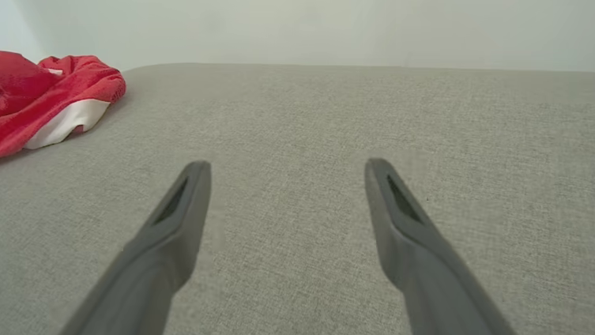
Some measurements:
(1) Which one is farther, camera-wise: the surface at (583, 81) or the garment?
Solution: the garment
